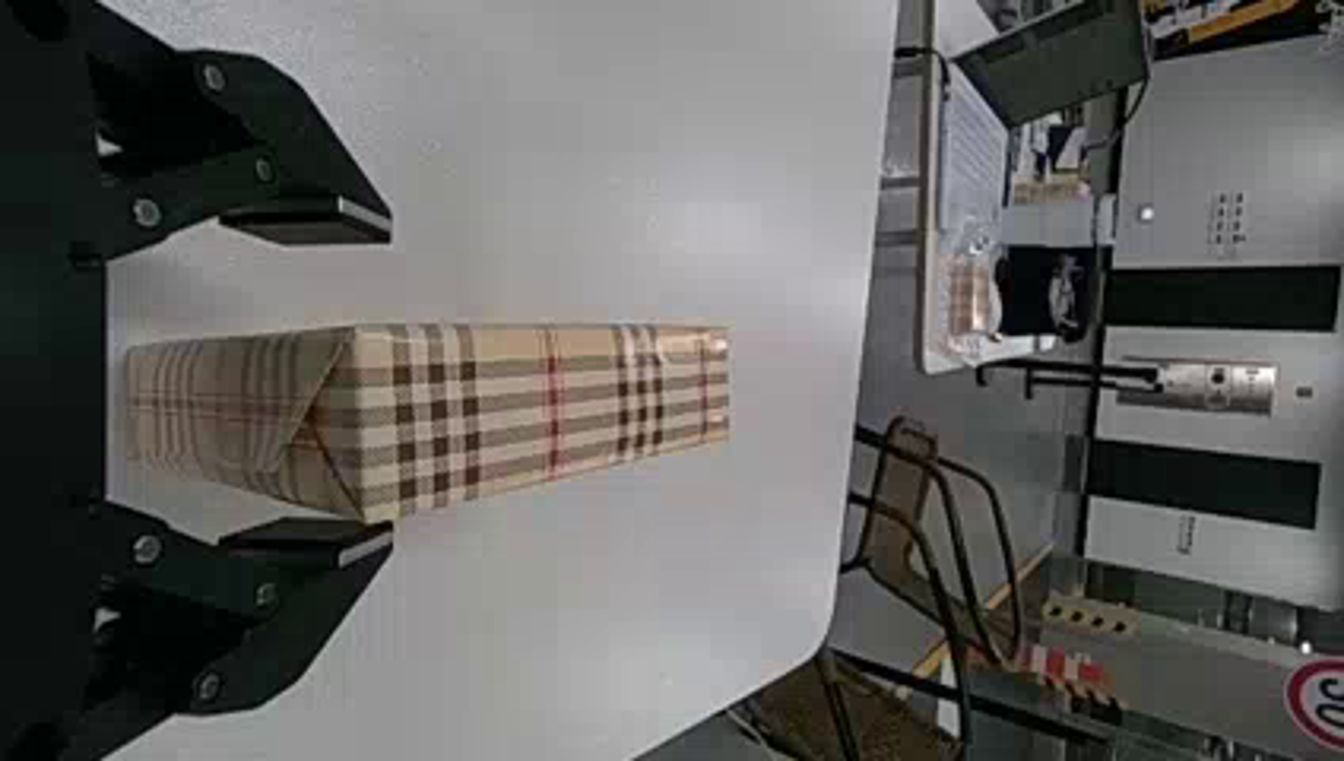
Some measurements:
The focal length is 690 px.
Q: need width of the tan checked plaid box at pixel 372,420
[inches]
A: 1.2
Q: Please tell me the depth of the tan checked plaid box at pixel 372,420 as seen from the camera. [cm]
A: 10.4
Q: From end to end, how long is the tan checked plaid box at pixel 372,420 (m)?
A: 0.138
